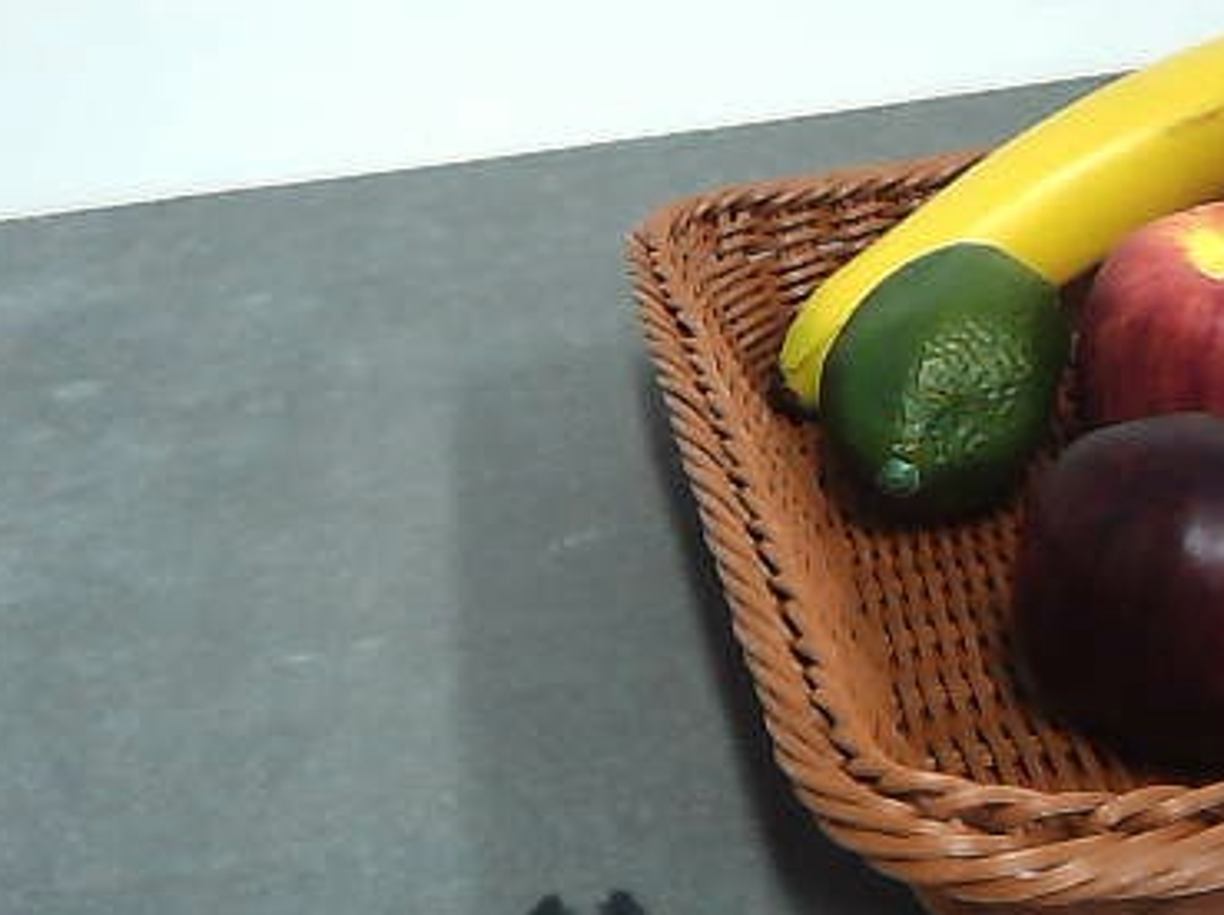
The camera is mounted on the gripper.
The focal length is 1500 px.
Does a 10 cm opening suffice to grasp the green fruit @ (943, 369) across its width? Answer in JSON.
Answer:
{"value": true}
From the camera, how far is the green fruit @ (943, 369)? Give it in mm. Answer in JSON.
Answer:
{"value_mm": 348}
